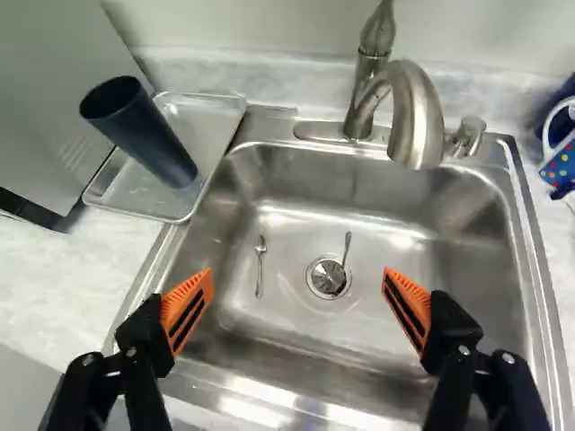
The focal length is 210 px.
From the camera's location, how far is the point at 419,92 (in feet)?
0.649

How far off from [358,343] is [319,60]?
60.1cm

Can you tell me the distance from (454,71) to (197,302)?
0.545m

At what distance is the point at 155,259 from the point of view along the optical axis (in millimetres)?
366

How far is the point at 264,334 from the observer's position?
50.0cm

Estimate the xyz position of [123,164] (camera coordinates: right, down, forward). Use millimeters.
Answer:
(-367, -127, 456)

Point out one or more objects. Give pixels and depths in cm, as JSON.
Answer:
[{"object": "sink", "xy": [287, 332], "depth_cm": 50.2}, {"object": "tray", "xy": [210, 120], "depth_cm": 50.1}, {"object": "cup", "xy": [143, 136], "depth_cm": 30.9}, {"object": "tap", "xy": [417, 113], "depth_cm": 19.6}]

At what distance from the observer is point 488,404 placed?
0.323ft

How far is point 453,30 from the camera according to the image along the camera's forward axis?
13.73 inches

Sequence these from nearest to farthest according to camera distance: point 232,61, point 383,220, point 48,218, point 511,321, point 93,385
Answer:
point 93,385 → point 511,321 → point 48,218 → point 232,61 → point 383,220

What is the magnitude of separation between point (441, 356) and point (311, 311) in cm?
43.7

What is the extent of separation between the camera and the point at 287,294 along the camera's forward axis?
0.540 metres

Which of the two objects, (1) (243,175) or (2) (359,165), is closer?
(2) (359,165)

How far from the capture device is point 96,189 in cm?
41.7

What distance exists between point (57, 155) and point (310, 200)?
1.647 feet

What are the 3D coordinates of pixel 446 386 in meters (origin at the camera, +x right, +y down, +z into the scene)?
(0.063, 0.068, 0.088)

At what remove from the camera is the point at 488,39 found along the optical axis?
34.7 centimetres

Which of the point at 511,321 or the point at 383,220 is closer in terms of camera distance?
the point at 511,321
